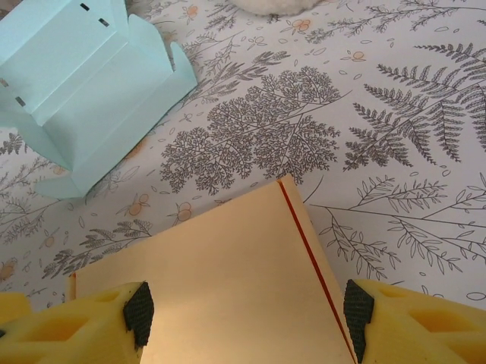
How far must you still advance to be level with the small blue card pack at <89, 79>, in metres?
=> 0.298 meters
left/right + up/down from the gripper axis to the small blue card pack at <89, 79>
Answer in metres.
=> left by 0.182 meters / up by 0.035 meters
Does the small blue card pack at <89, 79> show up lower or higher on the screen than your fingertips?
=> higher
